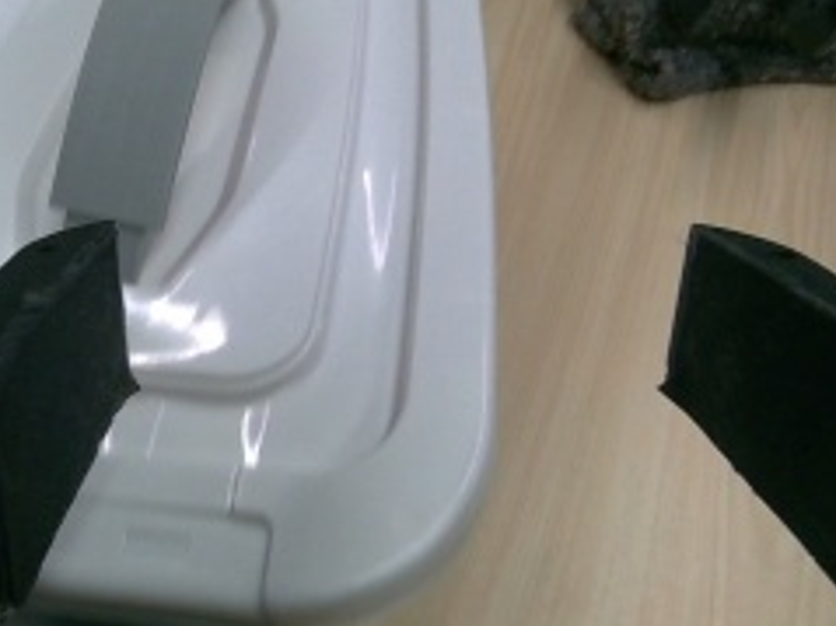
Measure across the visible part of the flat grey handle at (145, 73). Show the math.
Real span ≈ 2.6 cm
Endpoints: (84, 53), (197, 90)
Apparent span = √((197 − 84)² + (90 − 53)²) = 119 px
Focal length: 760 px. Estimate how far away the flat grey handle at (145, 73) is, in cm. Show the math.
Distance = focal length × real span ÷ apparent span = 760 × 2.6 ÷ 119 = 16.6 cm
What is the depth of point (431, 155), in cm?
18.4
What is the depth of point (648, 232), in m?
0.345
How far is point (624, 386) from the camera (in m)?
0.294
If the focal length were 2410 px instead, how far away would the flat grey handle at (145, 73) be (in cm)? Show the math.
Distance = focal length × real span ÷ apparent span = 2410 × 2.6 ÷ 119 = 52.7 cm
